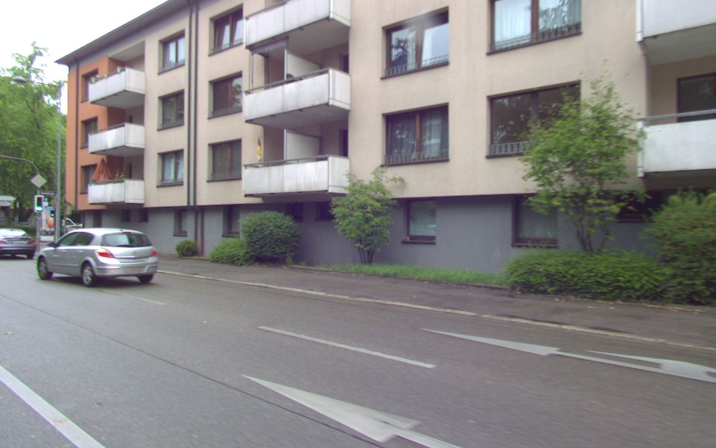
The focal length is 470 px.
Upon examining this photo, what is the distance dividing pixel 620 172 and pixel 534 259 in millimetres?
2542

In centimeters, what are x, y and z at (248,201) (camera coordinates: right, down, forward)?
(-446, -91, 1886)

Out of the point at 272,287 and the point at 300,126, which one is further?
the point at 300,126

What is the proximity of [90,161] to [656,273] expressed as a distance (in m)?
29.2

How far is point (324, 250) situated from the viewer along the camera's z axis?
16867mm

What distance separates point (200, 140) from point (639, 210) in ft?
56.5

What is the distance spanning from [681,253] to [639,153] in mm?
2235

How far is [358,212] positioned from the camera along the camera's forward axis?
1389cm

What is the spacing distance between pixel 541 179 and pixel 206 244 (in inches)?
615

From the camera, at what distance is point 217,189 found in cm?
2011

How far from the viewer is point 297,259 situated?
696 inches

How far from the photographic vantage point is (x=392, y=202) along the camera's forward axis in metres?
14.0

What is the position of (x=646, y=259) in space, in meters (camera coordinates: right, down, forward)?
(5.84, 0.69, 9.57)

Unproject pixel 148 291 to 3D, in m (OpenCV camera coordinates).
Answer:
(-4.99, 1.56, 11.07)

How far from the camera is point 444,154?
1404cm

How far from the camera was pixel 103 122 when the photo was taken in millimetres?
26814

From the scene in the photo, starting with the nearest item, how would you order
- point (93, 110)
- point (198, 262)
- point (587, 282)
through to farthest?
point (587, 282)
point (198, 262)
point (93, 110)

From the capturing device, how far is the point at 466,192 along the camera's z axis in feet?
42.9

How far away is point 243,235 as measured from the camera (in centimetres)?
1966

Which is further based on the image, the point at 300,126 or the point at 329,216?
the point at 300,126

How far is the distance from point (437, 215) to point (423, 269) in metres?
1.80

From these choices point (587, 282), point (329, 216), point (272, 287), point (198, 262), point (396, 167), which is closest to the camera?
point (587, 282)
